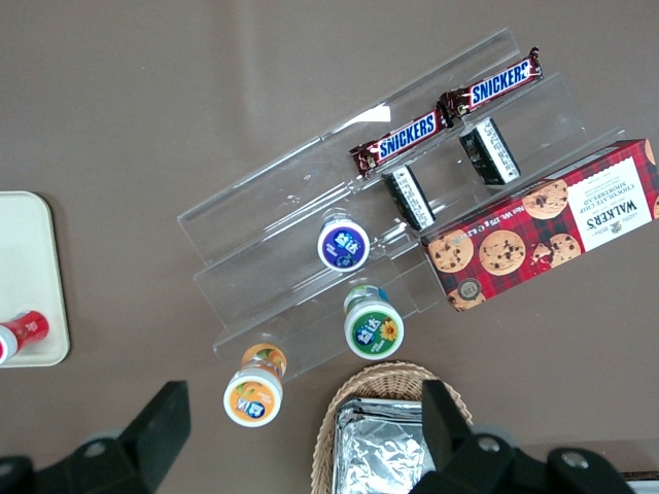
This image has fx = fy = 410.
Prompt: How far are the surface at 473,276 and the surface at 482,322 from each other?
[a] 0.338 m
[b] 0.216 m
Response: [b]

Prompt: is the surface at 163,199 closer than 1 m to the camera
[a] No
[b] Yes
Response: [b]

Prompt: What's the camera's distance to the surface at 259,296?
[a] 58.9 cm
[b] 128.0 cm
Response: [a]

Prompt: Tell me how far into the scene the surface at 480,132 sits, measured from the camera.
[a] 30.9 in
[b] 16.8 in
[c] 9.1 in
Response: [b]

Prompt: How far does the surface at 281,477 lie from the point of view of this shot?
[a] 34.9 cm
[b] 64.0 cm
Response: [b]

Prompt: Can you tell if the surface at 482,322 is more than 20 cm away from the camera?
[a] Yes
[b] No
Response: [a]

